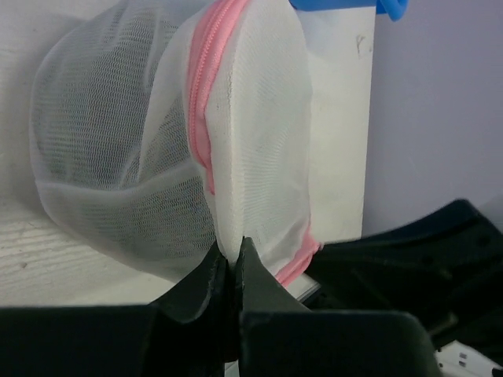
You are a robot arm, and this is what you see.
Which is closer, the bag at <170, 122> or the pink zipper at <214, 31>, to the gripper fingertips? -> bag
